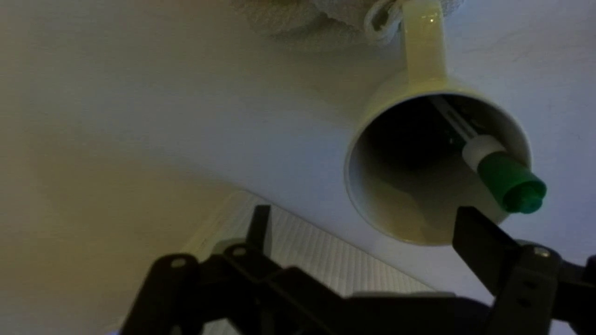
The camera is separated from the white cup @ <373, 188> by 7.5 inches.
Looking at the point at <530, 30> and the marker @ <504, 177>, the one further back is the point at <530, 30>.
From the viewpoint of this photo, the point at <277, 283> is 3.6 inches away.
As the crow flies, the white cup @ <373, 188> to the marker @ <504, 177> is 2.8 inches.
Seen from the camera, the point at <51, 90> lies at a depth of 12.3 inches.
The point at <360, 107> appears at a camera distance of 10.1 inches.
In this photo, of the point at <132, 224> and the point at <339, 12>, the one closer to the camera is the point at <339, 12>.
